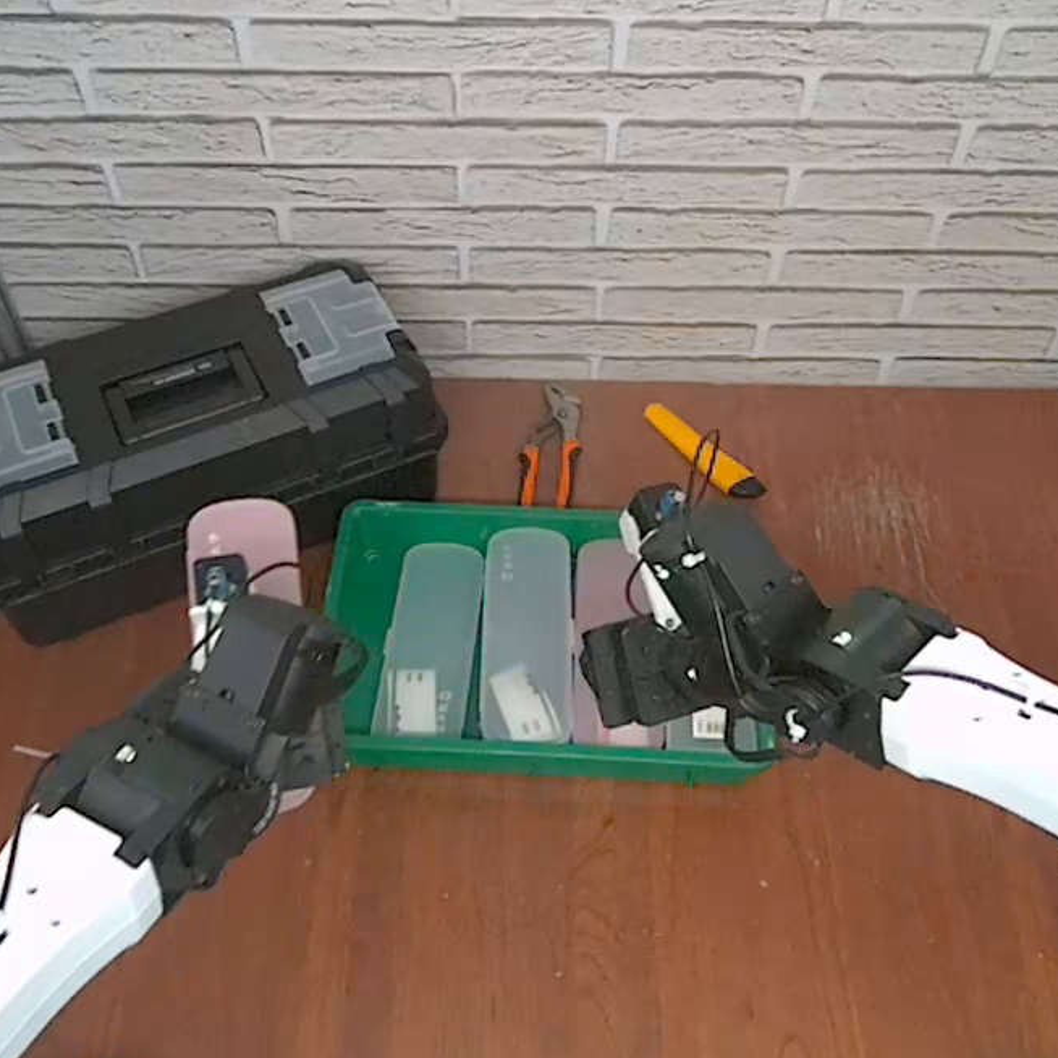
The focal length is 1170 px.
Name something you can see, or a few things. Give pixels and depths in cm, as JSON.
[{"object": "pink frosted pencil case", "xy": [266, 534], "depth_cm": 83.0}, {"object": "clear frosted pencil case", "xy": [423, 689], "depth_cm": 98.5}, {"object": "green plastic storage tray", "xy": [364, 539], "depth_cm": 106.9}, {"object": "grey frosted rectangular pencil case", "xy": [709, 725], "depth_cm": 92.7}, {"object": "black plastic toolbox", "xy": [76, 474], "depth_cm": 92.8}, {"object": "orange handled pliers", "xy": [567, 410], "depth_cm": 120.5}]
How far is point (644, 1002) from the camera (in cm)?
85.0
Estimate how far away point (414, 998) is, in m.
0.849
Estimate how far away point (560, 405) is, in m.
1.210
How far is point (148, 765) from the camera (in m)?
0.542
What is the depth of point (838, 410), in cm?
123.7
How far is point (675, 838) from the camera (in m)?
0.926
